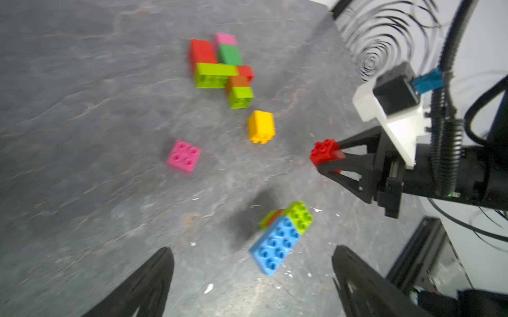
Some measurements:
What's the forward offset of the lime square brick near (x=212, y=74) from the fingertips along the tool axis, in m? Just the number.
0.239
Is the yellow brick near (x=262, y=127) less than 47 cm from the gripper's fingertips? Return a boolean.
true
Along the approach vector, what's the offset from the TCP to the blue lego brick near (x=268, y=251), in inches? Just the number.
3.1
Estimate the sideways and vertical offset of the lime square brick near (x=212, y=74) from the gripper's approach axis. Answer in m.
left 0.061 / up 0.073
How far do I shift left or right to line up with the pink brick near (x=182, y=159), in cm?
left 9.0
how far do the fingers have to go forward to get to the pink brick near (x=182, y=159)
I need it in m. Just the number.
0.144
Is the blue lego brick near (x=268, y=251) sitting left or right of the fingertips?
right
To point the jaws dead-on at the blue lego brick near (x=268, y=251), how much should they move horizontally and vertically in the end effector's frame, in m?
right 0.019 / down 0.097
